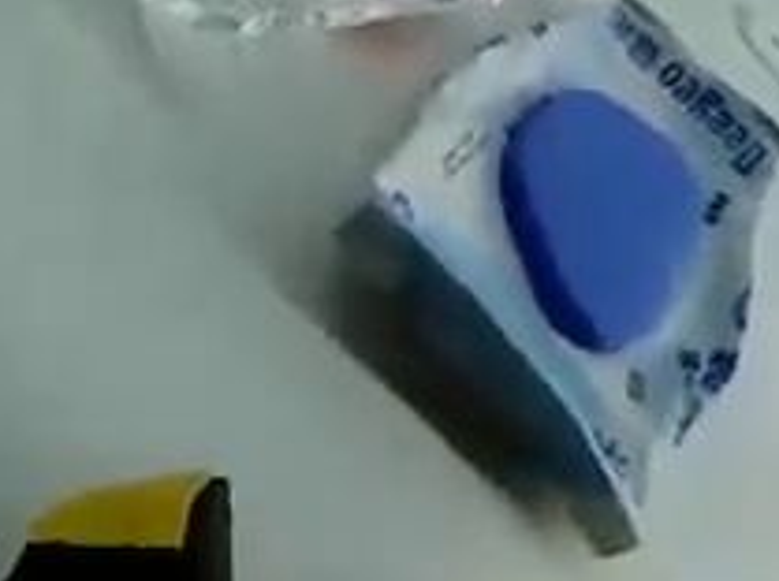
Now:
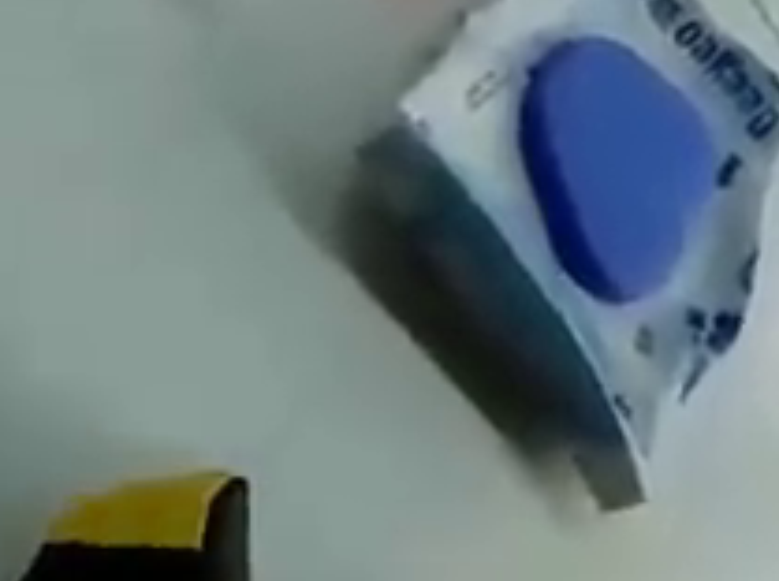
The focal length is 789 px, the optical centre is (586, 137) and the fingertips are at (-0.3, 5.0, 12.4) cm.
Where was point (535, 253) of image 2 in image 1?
[518, 313]
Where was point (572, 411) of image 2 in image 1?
[560, 465]
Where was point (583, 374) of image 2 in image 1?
[570, 430]
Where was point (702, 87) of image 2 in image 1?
[686, 127]
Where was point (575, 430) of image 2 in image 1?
[566, 482]
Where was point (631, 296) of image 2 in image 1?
[620, 343]
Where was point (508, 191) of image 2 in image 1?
[490, 253]
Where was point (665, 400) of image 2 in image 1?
[658, 445]
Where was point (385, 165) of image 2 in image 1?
[363, 241]
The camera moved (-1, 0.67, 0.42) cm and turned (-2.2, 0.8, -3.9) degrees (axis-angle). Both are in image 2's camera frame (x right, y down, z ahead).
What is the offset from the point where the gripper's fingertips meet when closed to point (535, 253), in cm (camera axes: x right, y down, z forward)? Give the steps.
Match in image 1: (518, 313)
Lens distortion: small
With the camera's turn undone = (518, 313) rotated by (2.2, -0.8, 3.9) degrees = (497, 276)
Parallax in x = 497 − 535 = -38 px
Pixels from centre = 497 − 586 = -89 px
Depth = (focal length × move right − pixels from centre × move ahead) / parallax = (789 × (-1) − (-89) × 0.42) / (-38) = (-789 − (-37.38)) / (-38) = -751.62 / (-38) = 19.8 cm
Right of the camera = (x − centre x) × depth / focal length = (535 − 586) × 19.8 / 789 = -1.3 cm
Down from the camera = (y − centre y) × depth / focal length = (253 − 137) × 19.8 / 789 = 2.9 cm
From the fingertips = (right, down, depth) − fingertips = (-1.3, 2.9, 19.8) − (-0.3, 5.0, 12.4) = (-1.0, -2.1, 7.4) cm
Would the fingertips close on that exact spot? no
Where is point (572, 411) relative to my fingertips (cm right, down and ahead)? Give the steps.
Match in image 1: (560, 465)
Lens distortion: large, but it mostly cancels out here
With the camera's turn undone = (560, 465) rotated by (2.2, -0.8, 3.9) degrees = (529, 427)
Parallax in x = 529 − 572 = -43 px
Pixels from centre = 529 − 586 = -57 px
Depth = (focal length × move right − pixels from centre × move ahead) / parallax = (789 × (-1) − (-57) × 0.42) / (-43) = (-789 − (-23.94)) / (-43) = -765.06 / (-43) = 17.8 cm
Right of the camera ≈ -0.3 cm
Down from the camera ≈ 6.5 cm
From the fingertips = (right, down, depth) − fingertips = (-0.3, 6.5, 17.8) − (-0.3, 5.0, 12.4) = (0.0, 1.5, 5.4) cm
Would the fingertips close on that exact spot? no
